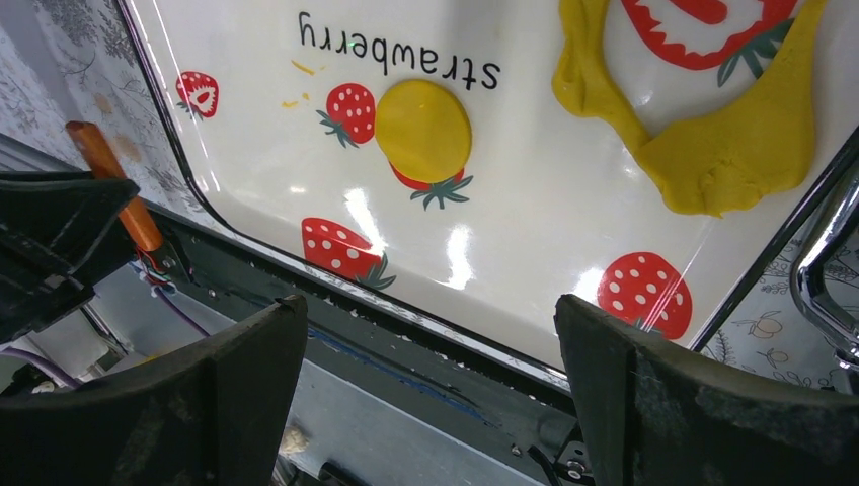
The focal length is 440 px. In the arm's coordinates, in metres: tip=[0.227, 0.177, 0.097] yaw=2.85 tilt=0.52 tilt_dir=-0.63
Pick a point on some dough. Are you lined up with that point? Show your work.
Dough: pixel (421, 118)
Spot straight below the gripper: (522, 176)
Gap right in the picture ≈ -0.052 m
Gap up in the picture ≈ 0.020 m
Picture right, in the arm's axes = (cos(yaw), sin(yaw)) = (cos(2.85), sin(2.85)) = (-0.958, 0.287)
Picture up, in the arm's axes = (-sin(yaw), cos(yaw)) = (-0.287, -0.958)
Move = gap right × picture right + gap up × picture up = -0.052 × (-0.958, 0.287) + 0.020 × (-0.287, -0.958) = (0.044, -0.034) m
Goal = tip + move = (0.227, 0.177) + (0.044, -0.034) = (0.271, 0.143) m
Length of the move = √(0.044² + (-0.034)²) = 0.056 m
Lined up (within 0.02 m)? 0.056 ≥ 0.02, so no
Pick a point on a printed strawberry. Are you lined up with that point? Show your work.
Printed strawberry: pixel (338, 252)
Spot straight below the gripper: (522, 176)
Gap right in the picture ≈ -0.127 m
Gap up in the picture ≈ -0.100 m
Picture right, in the arm's axes = (cos(yaw), sin(yaw)) = (cos(2.85), sin(2.85)) = (-0.958, 0.287)
Picture up, in the arm's axes = (-sin(yaw), cos(yaw)) = (-0.287, -0.958)
Move = gap right × picture right + gap up × picture up = -0.127 × (-0.958, 0.287) + (-0.100) × (-0.287, -0.958) = (0.150, 0.059) m
Goal = tip + move = (0.227, 0.177) + (0.150, 0.059) = (0.377, 0.236) m
Length of the move = √(0.150² + 0.059²) = 0.161 m
Lined up (within 0.02 m)? 0.161 ≥ 0.02, so no
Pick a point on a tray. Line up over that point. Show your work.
Tray: pixel (547, 225)
Spot straight below the gripper: (522, 176)
Gap right in the picture ≈ 0.017 m
Gap up in the picture ≈ -0.024 m
Picture right, in the arm's axes = (cos(yaw), sin(yaw)) = (cos(2.85), sin(2.85)) = (-0.958, 0.287)
Picture up, in the arm's axes = (-sin(yaw), cos(yaw)) = (-0.287, -0.958)
Move = gap right × picture right + gap up × picture up = 0.017 × (-0.958, 0.287) + (-0.024) × (-0.287, -0.958) = (-0.009, 0.028) m
Goal = tip + move = (0.227, 0.177) + (-0.009, 0.028) = (0.218, 0.205) m
Length of the move = √((-0.009)² + 0.028²) = 0.029 m
Lined up already (within 0.02 m)? 0.029 ≥ 0.02, so no
